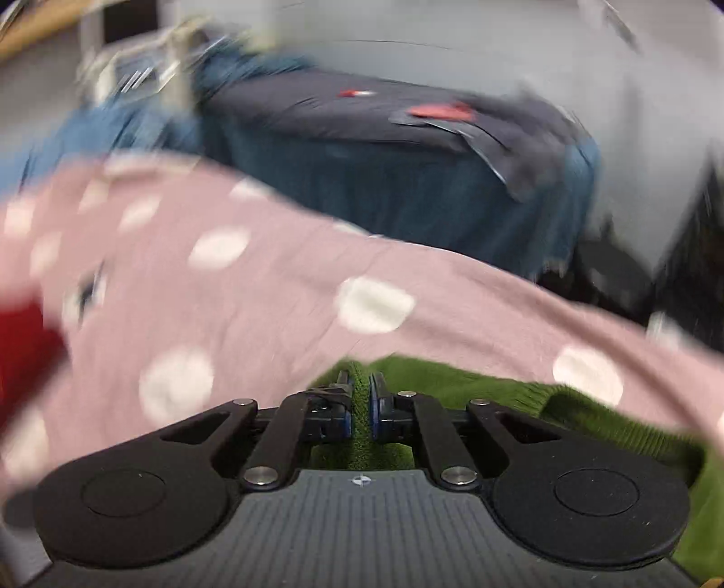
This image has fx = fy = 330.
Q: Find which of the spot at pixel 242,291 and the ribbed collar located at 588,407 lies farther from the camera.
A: The spot at pixel 242,291.
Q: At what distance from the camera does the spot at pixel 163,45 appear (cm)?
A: About 76.8 centimeters.
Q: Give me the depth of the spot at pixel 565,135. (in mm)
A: About 655 millimeters.
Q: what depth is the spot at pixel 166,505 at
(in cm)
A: About 4.2 centimeters.
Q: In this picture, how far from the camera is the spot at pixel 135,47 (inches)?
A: About 28.2 inches.
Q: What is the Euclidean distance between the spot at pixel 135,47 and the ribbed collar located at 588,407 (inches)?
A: About 55.9 inches.
